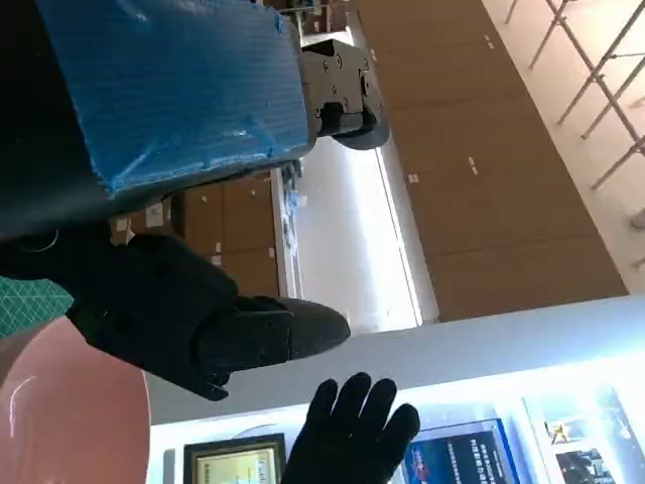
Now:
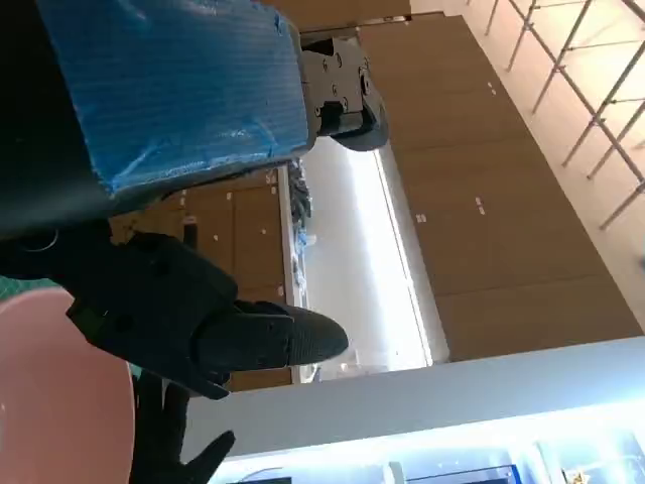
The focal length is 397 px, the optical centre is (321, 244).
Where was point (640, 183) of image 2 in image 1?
[634, 142]
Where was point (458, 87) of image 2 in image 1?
[454, 40]
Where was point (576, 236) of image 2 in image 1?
[569, 196]
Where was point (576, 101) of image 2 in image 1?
[576, 56]
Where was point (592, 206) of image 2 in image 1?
[585, 166]
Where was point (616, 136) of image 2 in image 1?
[613, 93]
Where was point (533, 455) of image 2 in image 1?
[518, 409]
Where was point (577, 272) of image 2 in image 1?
[568, 233]
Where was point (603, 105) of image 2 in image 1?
[602, 60]
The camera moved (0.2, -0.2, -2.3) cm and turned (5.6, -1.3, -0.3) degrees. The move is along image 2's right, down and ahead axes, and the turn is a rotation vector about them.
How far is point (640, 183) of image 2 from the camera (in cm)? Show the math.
Same point in image 1: (634, 142)
Lens distortion: small
Without the rotation = (634, 142) rotated by (-5.6, 1.3, 0.3) degrees = (643, 183)
Disparity in x = 643 - 640 = 3 px, too small to triangulate
Estimated depth ≈ 228.7 cm
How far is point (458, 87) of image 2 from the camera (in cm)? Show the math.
Same point in image 1: (454, 40)
Lens distortion: small
Without the rotation = (454, 40) rotated by (-5.6, 1.3, 0.3) degrees = (459, 86)
Disparity in x = 459 - 458 = 1 px, too small to triangulate
Estimated depth ≈ 250.9 cm
